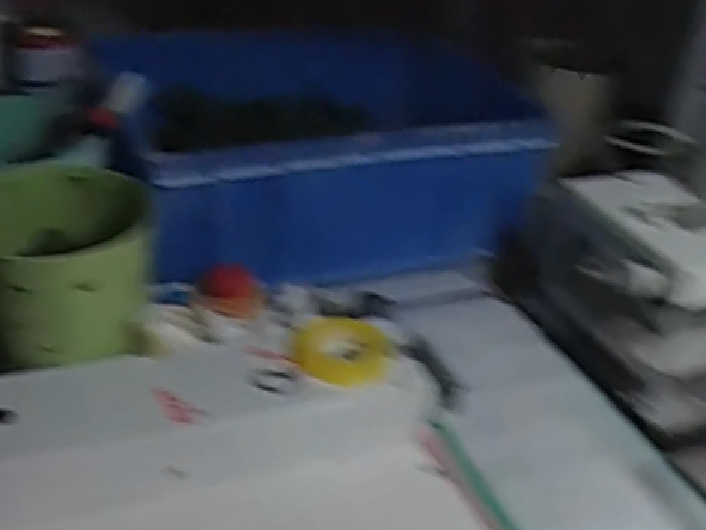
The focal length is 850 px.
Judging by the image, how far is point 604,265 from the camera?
0.673 meters

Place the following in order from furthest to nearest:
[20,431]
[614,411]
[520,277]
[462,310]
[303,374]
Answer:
[520,277] > [462,310] > [614,411] > [303,374] > [20,431]

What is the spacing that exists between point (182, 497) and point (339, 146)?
26.4 centimetres

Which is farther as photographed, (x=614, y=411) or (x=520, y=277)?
(x=520, y=277)

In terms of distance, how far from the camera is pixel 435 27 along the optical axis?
1.340 metres

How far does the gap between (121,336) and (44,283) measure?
0.235 feet

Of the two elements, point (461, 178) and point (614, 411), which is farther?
point (461, 178)

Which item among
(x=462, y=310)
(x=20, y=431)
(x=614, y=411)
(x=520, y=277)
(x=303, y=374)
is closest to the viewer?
(x=20, y=431)

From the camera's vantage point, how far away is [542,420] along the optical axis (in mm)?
537

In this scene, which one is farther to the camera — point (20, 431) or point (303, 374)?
point (303, 374)

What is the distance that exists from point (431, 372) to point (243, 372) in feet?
0.382

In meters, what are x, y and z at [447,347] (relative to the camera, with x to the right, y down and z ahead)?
(0.065, 0.056, 0.588)

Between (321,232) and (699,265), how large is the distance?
27.0cm

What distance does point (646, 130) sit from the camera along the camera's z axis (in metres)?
0.638

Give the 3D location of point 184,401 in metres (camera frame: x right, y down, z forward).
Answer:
(-0.093, 0.075, 0.467)

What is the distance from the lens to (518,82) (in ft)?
2.963

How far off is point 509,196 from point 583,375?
0.177m

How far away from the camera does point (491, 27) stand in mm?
1419

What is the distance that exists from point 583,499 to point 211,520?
0.208 meters

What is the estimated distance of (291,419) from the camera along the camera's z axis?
0.476 m

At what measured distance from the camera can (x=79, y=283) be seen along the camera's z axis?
0.458 m

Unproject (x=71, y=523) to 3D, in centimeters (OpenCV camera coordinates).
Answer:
(-14.9, 13.7, 45.0)

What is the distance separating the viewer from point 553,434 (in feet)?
1.722
